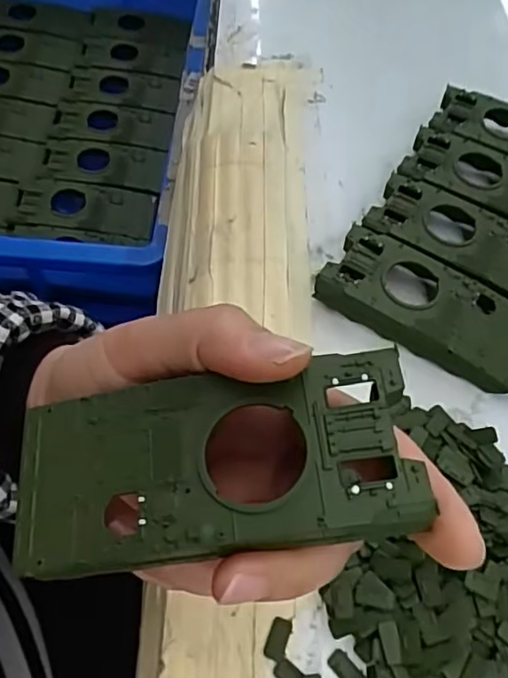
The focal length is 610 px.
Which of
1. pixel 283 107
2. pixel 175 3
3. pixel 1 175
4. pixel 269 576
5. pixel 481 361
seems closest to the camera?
pixel 269 576

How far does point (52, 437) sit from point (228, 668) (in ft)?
0.385

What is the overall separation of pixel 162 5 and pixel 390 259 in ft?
1.374

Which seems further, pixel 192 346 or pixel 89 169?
pixel 89 169

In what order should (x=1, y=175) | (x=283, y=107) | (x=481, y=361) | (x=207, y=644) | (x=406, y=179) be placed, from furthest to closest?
(x=1, y=175) > (x=283, y=107) > (x=406, y=179) > (x=481, y=361) > (x=207, y=644)

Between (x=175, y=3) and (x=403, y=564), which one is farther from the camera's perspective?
(x=175, y=3)

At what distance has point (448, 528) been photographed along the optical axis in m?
0.151

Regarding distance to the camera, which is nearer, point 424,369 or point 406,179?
point 424,369

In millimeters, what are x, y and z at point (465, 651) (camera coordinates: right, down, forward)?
(73, 108, 218)

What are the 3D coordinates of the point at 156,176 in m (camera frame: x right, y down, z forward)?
(-0.077, -0.128, 0.477)

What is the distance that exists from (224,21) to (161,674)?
0.413 m

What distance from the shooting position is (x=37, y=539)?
156 mm

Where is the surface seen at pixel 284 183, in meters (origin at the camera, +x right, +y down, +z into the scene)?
(0.018, -0.092, 0.357)

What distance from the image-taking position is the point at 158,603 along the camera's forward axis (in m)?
0.236

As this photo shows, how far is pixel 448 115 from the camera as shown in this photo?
0.371 meters

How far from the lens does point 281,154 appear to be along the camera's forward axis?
0.370 m

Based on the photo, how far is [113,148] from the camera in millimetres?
492

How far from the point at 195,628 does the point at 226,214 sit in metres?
0.204

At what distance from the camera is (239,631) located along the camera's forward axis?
0.232 metres

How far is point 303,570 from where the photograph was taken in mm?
157

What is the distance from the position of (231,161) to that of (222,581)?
26.2 cm

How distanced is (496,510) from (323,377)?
0.415 ft

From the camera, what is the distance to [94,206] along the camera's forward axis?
1.503 ft
